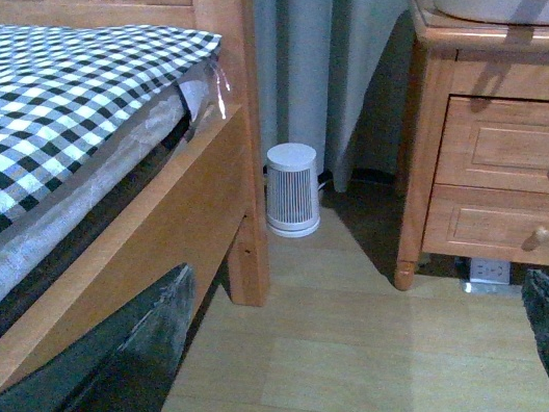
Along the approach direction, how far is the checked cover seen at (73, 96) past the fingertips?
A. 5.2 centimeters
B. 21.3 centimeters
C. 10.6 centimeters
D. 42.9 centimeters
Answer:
B. 21.3 centimeters
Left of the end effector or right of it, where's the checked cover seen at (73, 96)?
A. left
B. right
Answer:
A. left
